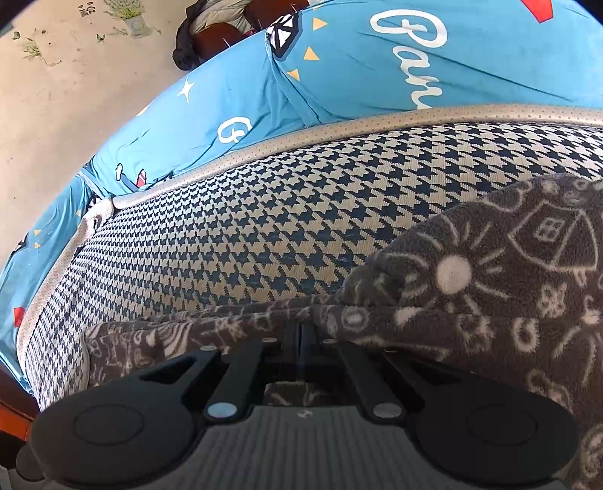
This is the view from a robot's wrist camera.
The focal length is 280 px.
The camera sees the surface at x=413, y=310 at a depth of 92 mm.
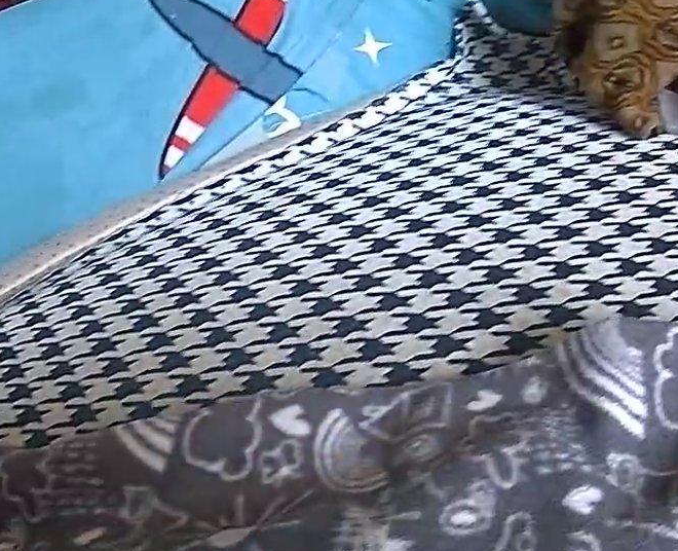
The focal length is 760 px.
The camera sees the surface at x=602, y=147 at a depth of 460 mm.
